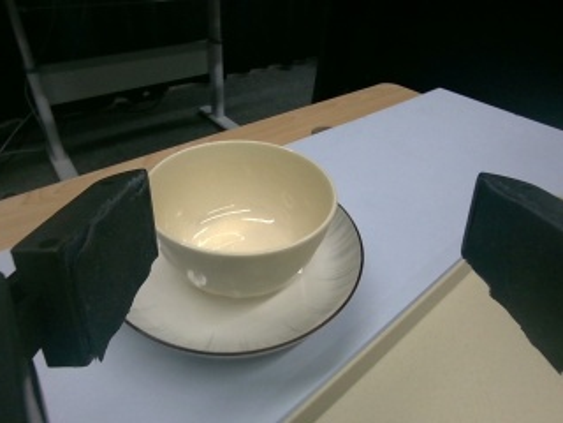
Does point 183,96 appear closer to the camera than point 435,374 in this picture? Nope
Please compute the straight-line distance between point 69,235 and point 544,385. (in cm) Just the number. 26.9
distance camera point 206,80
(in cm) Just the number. 230.1
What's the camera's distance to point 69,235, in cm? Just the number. 6.7
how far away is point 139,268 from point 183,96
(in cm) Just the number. 228.1
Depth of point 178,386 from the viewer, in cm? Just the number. 21.3
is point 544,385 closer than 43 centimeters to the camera Yep
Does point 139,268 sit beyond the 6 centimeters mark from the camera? Yep
